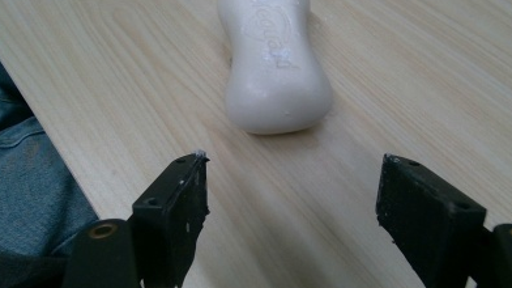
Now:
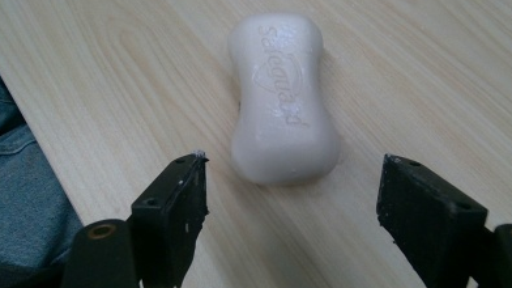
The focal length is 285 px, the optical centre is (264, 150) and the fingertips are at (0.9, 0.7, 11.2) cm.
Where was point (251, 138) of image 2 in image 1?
[243, 83]
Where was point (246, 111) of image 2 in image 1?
[237, 62]
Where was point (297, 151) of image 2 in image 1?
[289, 92]
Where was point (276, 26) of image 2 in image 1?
out of view
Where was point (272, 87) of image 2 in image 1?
[261, 36]
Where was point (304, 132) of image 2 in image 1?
[296, 74]
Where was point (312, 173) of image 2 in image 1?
[306, 116]
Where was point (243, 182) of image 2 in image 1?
[238, 137]
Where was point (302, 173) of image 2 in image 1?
[295, 115]
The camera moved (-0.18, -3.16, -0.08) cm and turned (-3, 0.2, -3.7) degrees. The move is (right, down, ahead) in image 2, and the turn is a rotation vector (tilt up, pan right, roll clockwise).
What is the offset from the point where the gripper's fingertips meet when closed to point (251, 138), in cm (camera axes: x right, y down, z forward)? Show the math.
In image 1: (243, 83)
Lens distortion: small
Corrected for the turn = (243, 83) rotated by (3, -0.2, 3.7) degrees = (247, 66)
Shift in y = 66 - 138 = -72 px
Pixels from centre = 66 - 150 = -84 px
Depth = (focal length * move down - pixels from centre * move ahead) / shift = (285 * (-3.16) - (-84) * (-0.08)) / (-72) = (-900.6 - 6.72) / (-72) = -907.32 / (-72) = 12.6 cm
Right of the camera = (x - centre x) * depth / focal length = (251 - 264) * 12.6 / 285 = -0.6 cm
Down from the camera = (y - centre y) * depth / focal length = (138 - 150) * 12.6 / 285 = -0.5 cm
From the fingertips = (right, down, depth) - fingertips = (-0.6, -0.5, 12.6) - (0.9, 0.7, 11.2) = (-1.5, -1.2, 1.4) cm
Between the fingers? no
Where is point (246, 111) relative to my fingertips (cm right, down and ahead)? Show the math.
In image 1: (237, 62)
Lens distortion: small
Corrected for the turn = (237, 62) rotated by (3, -0.2, 3.7) degrees = (242, 44)
Shift in y = 44 - 111 = -67 px
Pixels from centre = 44 - 150 = -106 px
Depth = (focal length * move down - pixels from centre * move ahead) / shift = (285 * (-3.16) - (-106) * (-0.08)) / (-67) = (-900.6 - 8.48) / (-67) = -909.08 / (-67) = 13.6 cm
Right of the camera = (x - centre x) * depth / focal length = (246 - 264) * 13.6 / 285 = -0.9 cm
Down from the camera = (y - centre y) * depth / focal length = (111 - 150) * 13.6 / 285 = -1.9 cm
From the fingertips = (right, down, depth) - fingertips = (-0.9, -1.9, 13.6) - (0.9, 0.7, 11.2) = (-1.8, -2.6, 2.4) cm
Between the fingers? no
